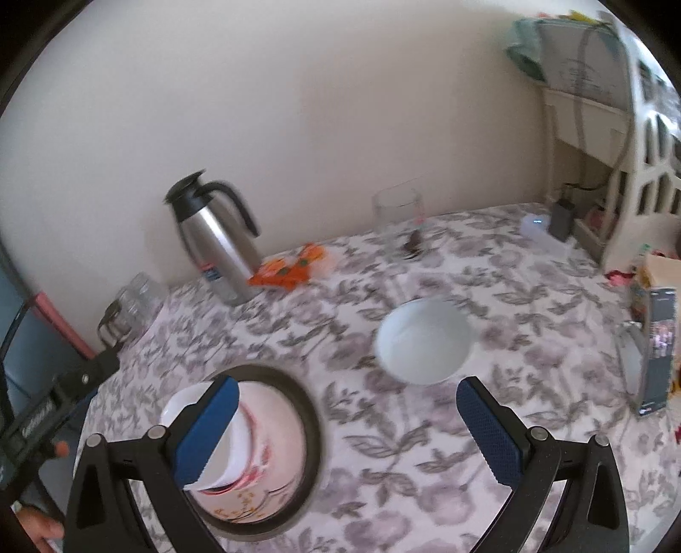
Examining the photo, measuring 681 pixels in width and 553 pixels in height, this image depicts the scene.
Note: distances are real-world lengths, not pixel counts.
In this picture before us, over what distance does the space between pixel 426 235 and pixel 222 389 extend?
0.469 m

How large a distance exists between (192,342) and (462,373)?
0.504m

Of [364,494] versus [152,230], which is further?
[152,230]

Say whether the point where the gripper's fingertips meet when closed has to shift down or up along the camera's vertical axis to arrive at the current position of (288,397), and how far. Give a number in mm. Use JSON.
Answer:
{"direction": "down", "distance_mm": 74}

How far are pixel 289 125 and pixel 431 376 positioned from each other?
49.8 cm

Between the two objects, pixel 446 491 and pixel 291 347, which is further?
pixel 291 347

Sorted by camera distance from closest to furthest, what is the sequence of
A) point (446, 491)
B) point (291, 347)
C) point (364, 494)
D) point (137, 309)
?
point (446, 491) < point (364, 494) < point (291, 347) < point (137, 309)

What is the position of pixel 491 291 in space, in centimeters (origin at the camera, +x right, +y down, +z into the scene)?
(22.1, -1.3, 35.2)

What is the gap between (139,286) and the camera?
57.2cm

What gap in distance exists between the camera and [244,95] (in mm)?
367

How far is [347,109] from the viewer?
403 millimetres

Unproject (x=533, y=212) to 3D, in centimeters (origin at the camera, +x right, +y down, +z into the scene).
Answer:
(41.1, -19.1, 44.2)

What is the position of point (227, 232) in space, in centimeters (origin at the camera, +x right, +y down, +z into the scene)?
(-21.5, -12.4, 43.3)

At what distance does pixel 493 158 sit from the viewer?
17.56 inches

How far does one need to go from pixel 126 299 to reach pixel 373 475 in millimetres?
761

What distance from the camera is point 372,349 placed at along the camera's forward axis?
0.355m

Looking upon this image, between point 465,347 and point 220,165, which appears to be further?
point 220,165

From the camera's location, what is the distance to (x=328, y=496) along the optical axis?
233 mm

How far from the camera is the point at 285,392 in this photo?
0.923 feet

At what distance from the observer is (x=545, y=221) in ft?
1.226

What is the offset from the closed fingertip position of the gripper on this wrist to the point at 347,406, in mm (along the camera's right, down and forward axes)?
(1, 97, 177)

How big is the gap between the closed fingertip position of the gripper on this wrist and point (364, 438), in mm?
190

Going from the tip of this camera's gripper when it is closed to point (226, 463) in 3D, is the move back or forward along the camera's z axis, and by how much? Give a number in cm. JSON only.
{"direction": "forward", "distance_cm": 3.8}

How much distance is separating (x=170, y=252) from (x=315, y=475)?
0.689 meters

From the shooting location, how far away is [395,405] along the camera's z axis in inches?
11.44

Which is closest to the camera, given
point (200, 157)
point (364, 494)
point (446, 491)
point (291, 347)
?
point (446, 491)

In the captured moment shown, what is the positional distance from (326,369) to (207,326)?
307 mm
